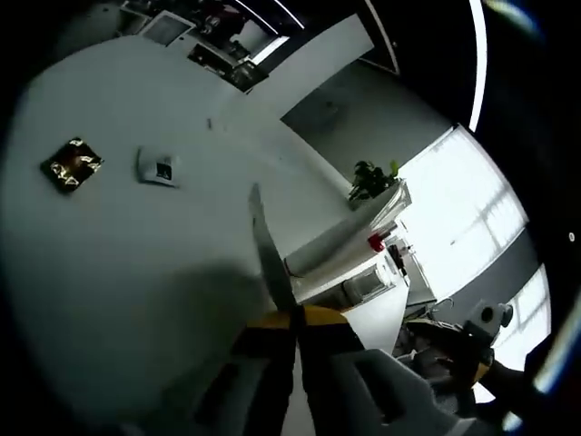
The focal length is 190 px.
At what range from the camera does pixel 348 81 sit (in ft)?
9.327

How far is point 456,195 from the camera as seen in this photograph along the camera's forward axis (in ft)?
5.865

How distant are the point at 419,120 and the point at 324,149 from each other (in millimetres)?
1627

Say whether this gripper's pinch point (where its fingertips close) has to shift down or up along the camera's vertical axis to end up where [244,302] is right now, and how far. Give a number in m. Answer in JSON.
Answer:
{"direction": "down", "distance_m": 0.035}

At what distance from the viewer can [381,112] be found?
2.457 m

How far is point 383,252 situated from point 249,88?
1875mm

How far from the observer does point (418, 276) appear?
1919 mm

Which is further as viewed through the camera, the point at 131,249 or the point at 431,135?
the point at 431,135

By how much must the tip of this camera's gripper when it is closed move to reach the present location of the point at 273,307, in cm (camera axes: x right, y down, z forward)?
(-2.1, 5.1, 7.6)

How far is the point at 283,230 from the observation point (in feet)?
1.062

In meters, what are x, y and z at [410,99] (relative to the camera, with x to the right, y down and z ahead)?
(1.859, -1.889, 2.195)

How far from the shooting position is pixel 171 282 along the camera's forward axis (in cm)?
12.9

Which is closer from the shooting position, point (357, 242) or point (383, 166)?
point (357, 242)

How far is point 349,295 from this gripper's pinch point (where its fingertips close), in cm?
7.8

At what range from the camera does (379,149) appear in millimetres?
2429

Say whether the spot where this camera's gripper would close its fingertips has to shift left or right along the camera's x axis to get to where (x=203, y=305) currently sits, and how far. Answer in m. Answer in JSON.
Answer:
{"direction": "left", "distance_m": 0.075}

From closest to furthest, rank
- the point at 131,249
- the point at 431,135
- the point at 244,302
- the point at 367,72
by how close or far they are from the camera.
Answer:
the point at 131,249, the point at 244,302, the point at 431,135, the point at 367,72

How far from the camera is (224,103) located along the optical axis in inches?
19.31

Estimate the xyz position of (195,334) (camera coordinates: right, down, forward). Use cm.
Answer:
(-7.8, 9.3, 11.7)

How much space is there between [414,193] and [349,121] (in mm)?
1527

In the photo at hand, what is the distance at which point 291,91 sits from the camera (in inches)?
94.05

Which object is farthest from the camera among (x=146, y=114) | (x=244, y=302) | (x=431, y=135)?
(x=431, y=135)

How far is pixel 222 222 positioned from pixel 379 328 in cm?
42.6

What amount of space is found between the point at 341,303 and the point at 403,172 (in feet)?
8.642

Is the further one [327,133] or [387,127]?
[327,133]

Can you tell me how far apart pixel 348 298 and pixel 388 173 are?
257.1 cm

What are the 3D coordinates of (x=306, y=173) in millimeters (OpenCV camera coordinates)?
(44, -159, 676)
